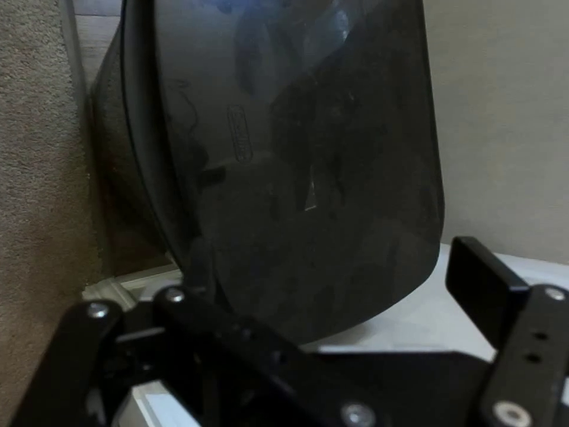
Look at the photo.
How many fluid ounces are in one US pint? There are 16 US fluid ounces in one US pint.
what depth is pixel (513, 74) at It's roughly 72.3 centimeters from the lens.
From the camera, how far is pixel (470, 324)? 53.1 centimeters or so.
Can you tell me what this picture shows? A black robot gripper is in front of a dark plastic bin with a smooth, shiny lid, standing between a carpeted area and a pale wall.
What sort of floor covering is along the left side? Brownish carpet
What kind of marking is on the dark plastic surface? A raised, embossed logo
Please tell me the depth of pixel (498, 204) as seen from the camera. Its depth is about 77.8 centimeters.
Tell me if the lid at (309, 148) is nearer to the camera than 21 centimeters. No.
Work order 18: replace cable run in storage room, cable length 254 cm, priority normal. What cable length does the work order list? The work order lists a cable length of 254 cm.
